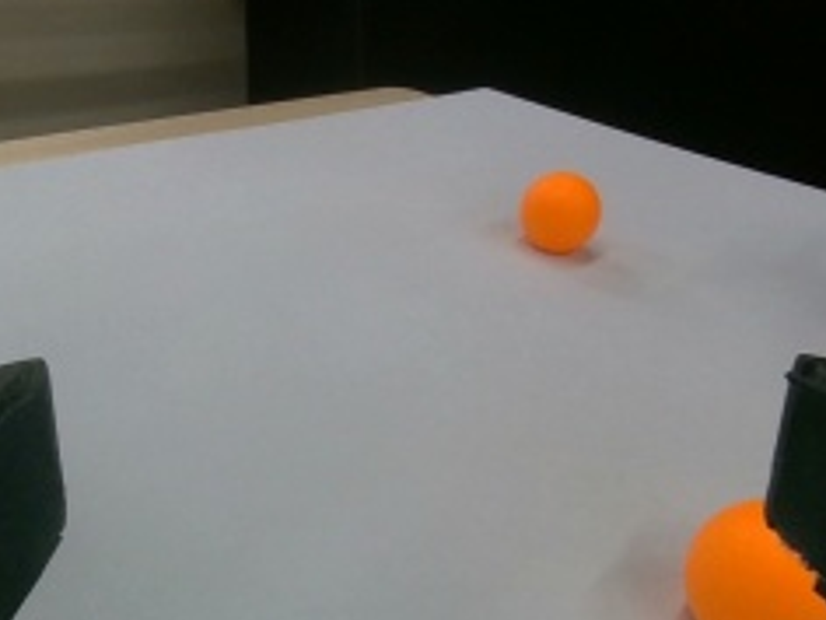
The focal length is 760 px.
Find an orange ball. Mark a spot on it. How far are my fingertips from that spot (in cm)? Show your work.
Where the fingertips would meet: at (401, 390), depth ≈ 11.4 cm
Orange ball: at (561, 201), depth ≈ 36.9 cm
Forward = object depth - fingertip depth = 36.9 - 11.4 = 25.5 cm
Right of the fingertips ≈ 10.0 cm
Down from the fingertips ≈ -7.5 cm
Total distance = sqrt(forward^2 + right^2 + down^2) = sqrt(25.5^2 + 10.0^2 + (-7.5)^2) = 28.4 cm
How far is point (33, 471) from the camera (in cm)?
7.6
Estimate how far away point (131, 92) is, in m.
1.655
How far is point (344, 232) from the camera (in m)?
0.384
